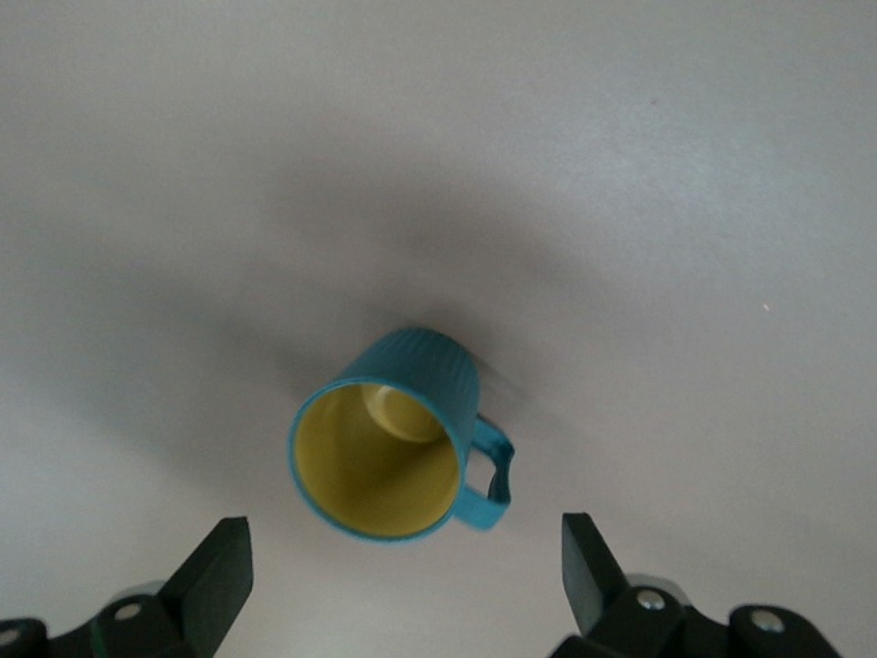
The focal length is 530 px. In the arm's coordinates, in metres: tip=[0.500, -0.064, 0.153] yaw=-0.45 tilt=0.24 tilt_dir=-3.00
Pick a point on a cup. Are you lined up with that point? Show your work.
Cup: at (385, 437)
Going straight down, the gripper lands at: (448, 426)
Error right in the picture ~ -0.051 m
Error up in the picture ~ -0.044 m
Picture right, in the arm's axes = (cos(yaw), sin(yaw)) = (cos(-0.45), sin(-0.45)) = (0.900, -0.435)
Picture up, in the arm's axes = (-sin(yaw), cos(yaw)) = (0.435, 0.900)
Move = error right * picture right + error up * picture up = -0.051 * (0.900, -0.435) + (-0.044) * (0.435, 0.900) = (-0.065, -0.017) m
Goal = tip + move = (0.500, -0.064) + (-0.065, -0.017) = (0.435, -0.081) m
Length of the move = sqrt((-0.065)**2 + (-0.017)**2) = 0.067 m
Lined up (within 0.02 m)? 0.067 >= 0.02, so no
